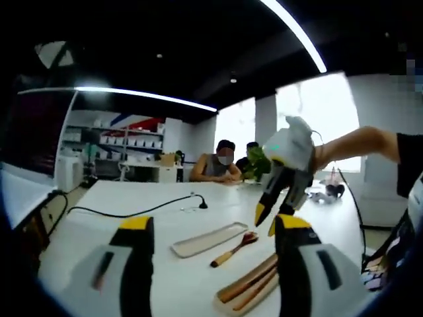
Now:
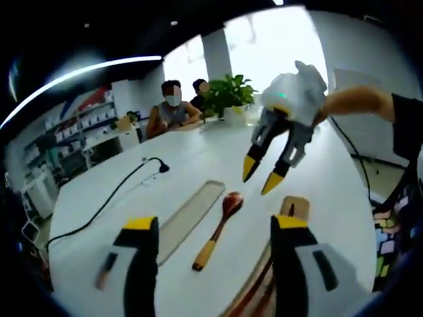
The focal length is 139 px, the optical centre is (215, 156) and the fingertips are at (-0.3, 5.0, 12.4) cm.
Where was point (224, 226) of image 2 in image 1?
[241, 248]
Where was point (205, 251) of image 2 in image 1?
[223, 257]
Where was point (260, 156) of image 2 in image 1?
[271, 204]
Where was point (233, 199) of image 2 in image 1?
[252, 235]
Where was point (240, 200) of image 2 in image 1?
[256, 237]
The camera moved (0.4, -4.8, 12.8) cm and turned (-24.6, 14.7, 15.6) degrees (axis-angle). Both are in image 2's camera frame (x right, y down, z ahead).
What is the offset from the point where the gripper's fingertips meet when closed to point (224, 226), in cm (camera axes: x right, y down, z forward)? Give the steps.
Same point in image 1: (241, 248)
Lens distortion: too large to triangulate
Estimated depth ~ 21.7 cm
Right of the camera ~ 1.6 cm
Down from the camera ~ 12.1 cm
From the fingertips = (right, down, depth) - fingertips = (1.6, 12.1, 21.7) - (-0.3, 5.0, 12.4) = (1.9, 7.1, 9.3) cm
Between the fingers? no
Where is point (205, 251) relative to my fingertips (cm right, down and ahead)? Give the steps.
Same point in image 1: (223, 257)
Lens distortion: too large to triangulate
Estimated depth ~ 16.8 cm
Right of the camera ~ -1.5 cm
Down from the camera ~ 14.0 cm
From the fingertips = (right, down, depth) - fingertips = (-1.5, 14.0, 16.8) - (-0.3, 5.0, 12.4) = (-1.2, 9.0, 4.4) cm
Between the fingers? no
